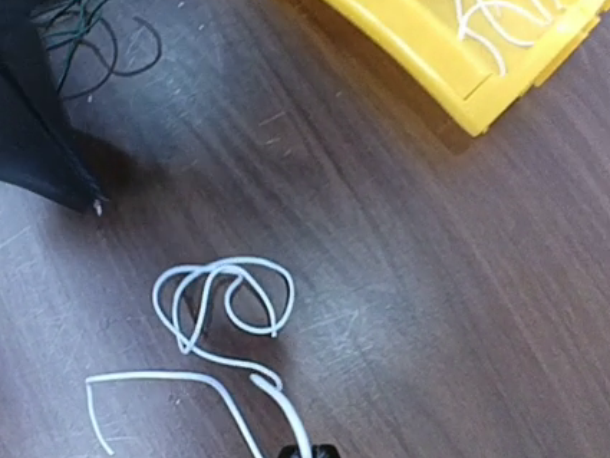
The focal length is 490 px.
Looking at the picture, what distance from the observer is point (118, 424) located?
201 mm

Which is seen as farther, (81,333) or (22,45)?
(81,333)

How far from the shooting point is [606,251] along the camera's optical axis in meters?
0.227

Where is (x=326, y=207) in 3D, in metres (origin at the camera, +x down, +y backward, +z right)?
(-0.010, -0.228, 0.010)

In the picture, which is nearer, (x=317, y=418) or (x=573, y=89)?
(x=317, y=418)

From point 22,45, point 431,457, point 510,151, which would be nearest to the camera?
point 22,45

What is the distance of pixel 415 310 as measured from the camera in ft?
0.715

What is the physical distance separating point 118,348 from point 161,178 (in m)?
0.083

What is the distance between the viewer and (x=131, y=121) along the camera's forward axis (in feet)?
0.773

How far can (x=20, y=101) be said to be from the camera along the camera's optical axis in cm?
15.2

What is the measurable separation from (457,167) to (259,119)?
0.334ft

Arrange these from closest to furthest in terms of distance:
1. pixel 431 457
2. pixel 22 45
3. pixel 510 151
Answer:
1. pixel 22 45
2. pixel 431 457
3. pixel 510 151

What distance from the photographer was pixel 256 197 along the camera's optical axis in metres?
0.228

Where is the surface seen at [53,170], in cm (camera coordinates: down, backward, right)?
(-2.2, -16.9, -9.6)

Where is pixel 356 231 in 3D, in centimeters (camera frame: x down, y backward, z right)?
(0.1, -22.6, 2.4)

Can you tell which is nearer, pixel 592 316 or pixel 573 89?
pixel 592 316

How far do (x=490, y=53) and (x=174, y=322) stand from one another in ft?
0.713

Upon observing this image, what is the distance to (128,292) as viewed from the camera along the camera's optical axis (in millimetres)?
216

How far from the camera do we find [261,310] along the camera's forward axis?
21.6cm

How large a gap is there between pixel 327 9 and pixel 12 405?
26.9 cm

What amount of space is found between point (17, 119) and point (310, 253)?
0.449 feet

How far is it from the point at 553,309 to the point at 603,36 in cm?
18.5

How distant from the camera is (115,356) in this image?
20.8 cm
